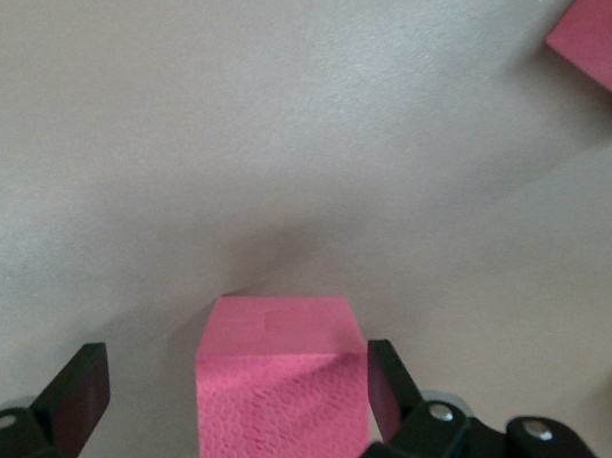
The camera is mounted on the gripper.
Question: Should the hand be moved left or right to match up with the deep pink block at 590,35? Answer in JSON.
Answer: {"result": "right"}

Question: Up or down from the gripper's aim in the wrist cam: how far to the deep pink block at 590,35, in centimeters? Answer in JSON. Positive means up.
Answer: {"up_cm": 11.9}

Question: Suppose you drive the end effector forward by 5 cm. Would you still come up short of the deep pink block at 590,35? Answer in JSON.
Answer: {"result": false}

